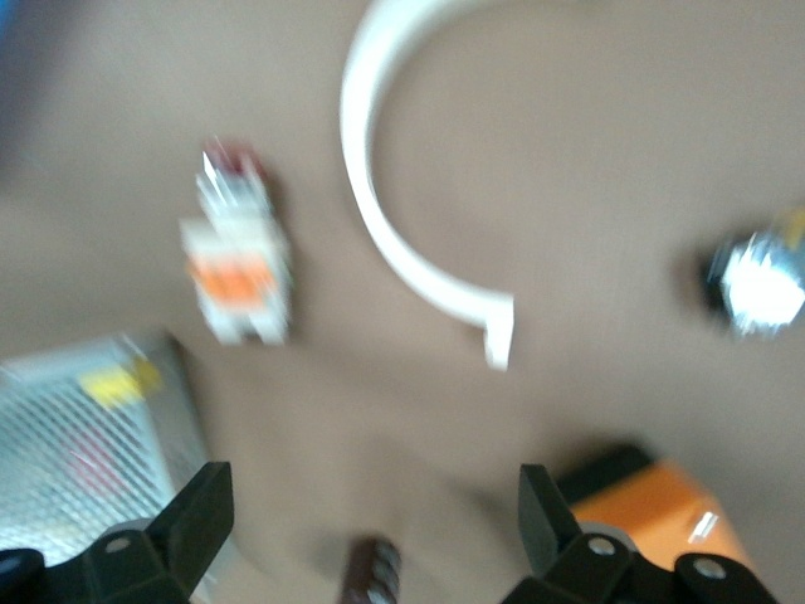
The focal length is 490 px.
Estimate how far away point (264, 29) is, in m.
0.221
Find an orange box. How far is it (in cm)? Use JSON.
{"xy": [654, 516], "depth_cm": 18.6}
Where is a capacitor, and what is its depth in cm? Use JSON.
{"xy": [374, 573], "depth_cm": 22.4}
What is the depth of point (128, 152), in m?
0.232
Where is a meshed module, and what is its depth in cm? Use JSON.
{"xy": [88, 441], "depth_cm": 21.6}
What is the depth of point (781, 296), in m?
0.206
